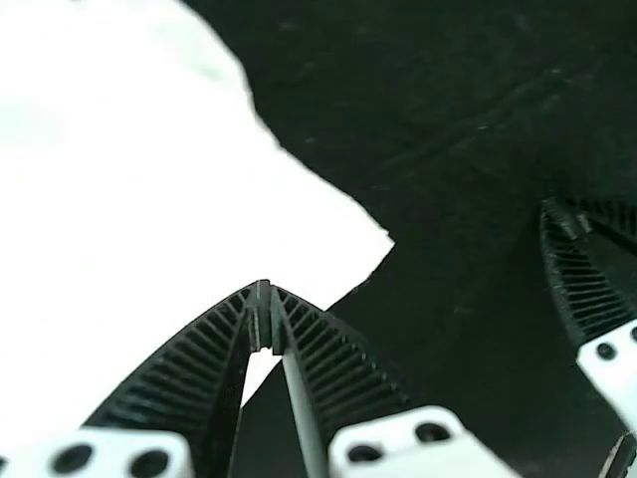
What depth does the camera see the white shirt located at (x=119, y=179) at? ~18.3 cm
For this image, determine the depth of pixel (x=448, y=76). ~16.7 cm
How far does the camera sit from pixel (x=251, y=306)? ~12.5 cm
